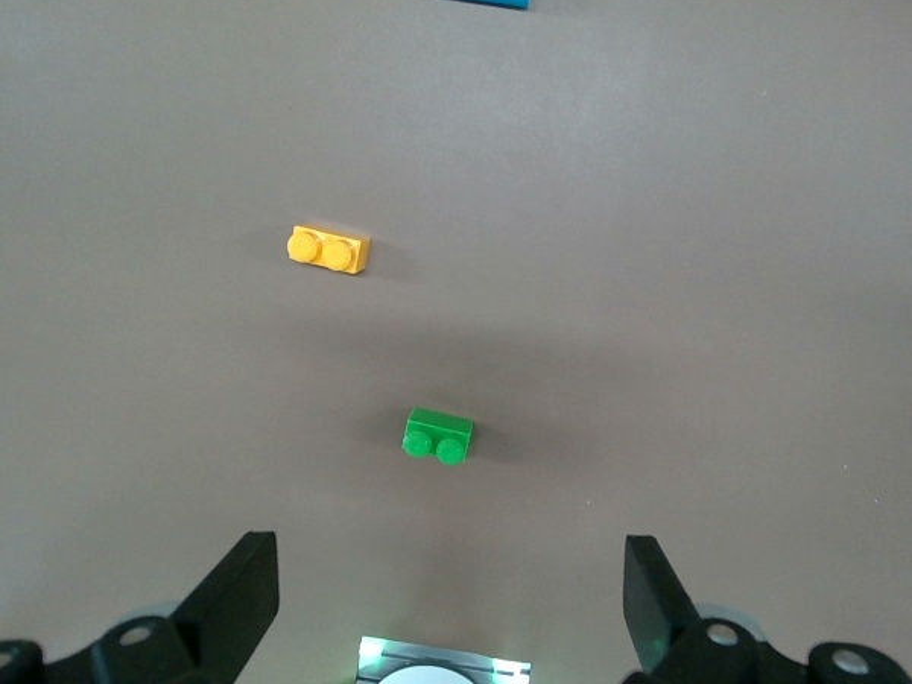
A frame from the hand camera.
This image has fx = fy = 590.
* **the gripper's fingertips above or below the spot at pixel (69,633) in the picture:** above
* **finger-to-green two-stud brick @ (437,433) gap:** 0.405 meters
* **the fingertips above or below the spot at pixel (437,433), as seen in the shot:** below
